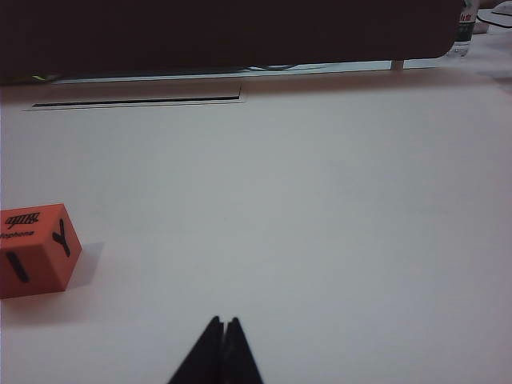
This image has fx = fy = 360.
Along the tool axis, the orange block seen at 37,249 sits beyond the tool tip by 13.8 centimeters.
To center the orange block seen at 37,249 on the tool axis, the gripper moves 15.5 centimeters to the left and 9.2 centimeters down.
